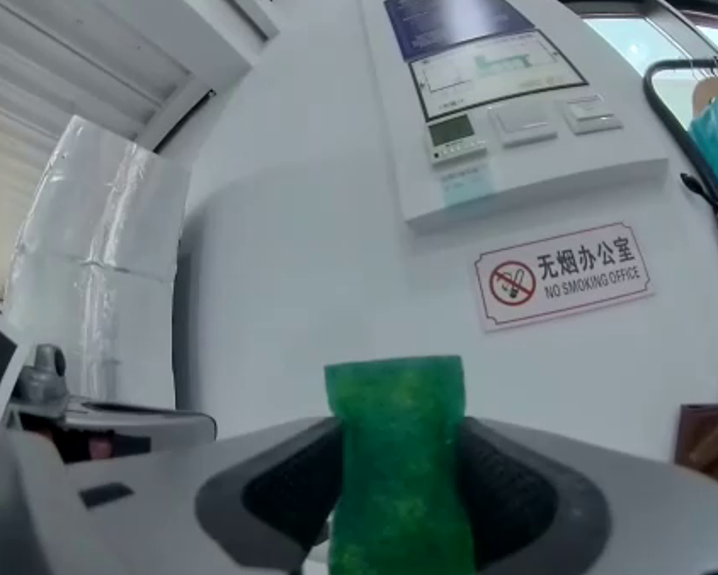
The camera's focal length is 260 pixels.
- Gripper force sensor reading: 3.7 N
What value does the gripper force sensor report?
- The gripper force sensor reports 3.7 N.
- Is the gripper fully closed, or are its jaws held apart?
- Held apart, around an object
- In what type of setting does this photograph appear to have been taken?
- An indoor room with white walls
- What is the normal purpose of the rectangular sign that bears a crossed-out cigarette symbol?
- Indicating that smoking is prohibited
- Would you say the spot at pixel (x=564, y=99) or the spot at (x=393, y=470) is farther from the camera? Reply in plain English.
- The spot at pixel (x=564, y=99), it's more distant.
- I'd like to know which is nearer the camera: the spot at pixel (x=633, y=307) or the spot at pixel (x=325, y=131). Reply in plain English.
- The spot at pixel (x=633, y=307) is in front.
